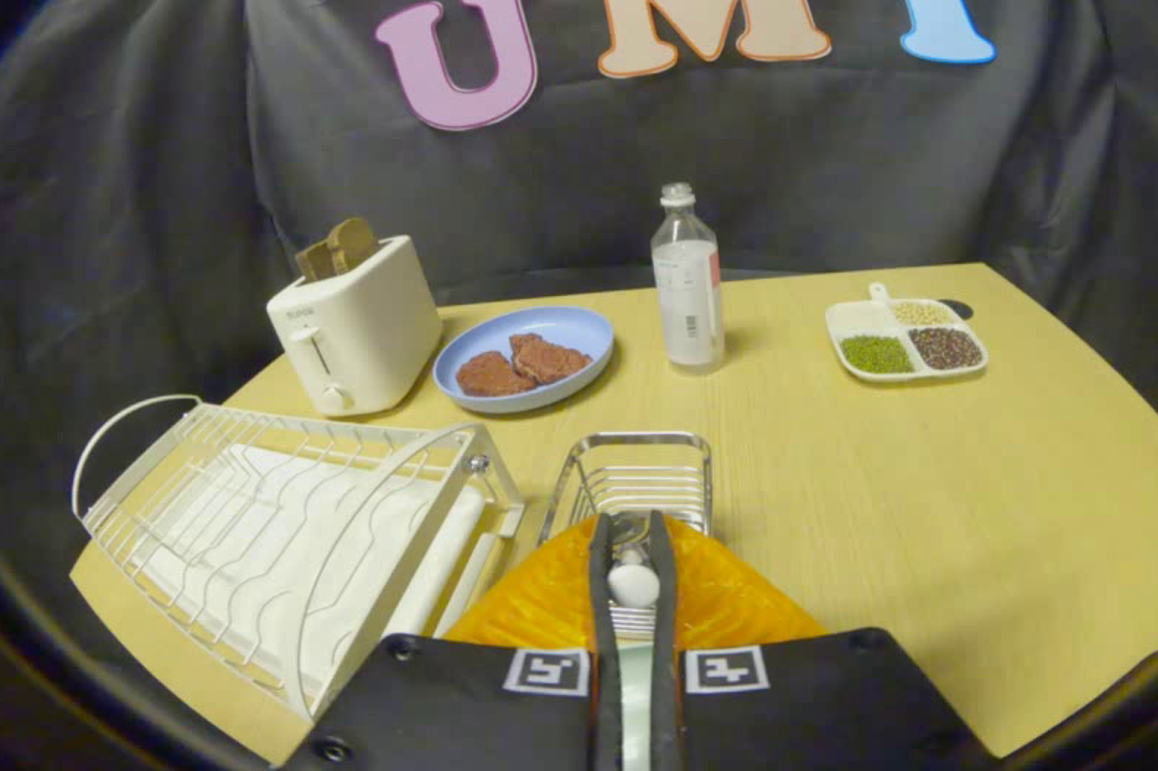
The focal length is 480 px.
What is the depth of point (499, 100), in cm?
64.9
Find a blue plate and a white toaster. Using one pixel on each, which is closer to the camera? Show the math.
Blue plate: at (576, 327), depth ≈ 55.9 cm
White toaster: at (355, 320), depth ≈ 42.7 cm
Compare the depths: 42.7 < 55.9
Closer to the camera: white toaster
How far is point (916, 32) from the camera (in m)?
0.485
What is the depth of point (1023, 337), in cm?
40.9
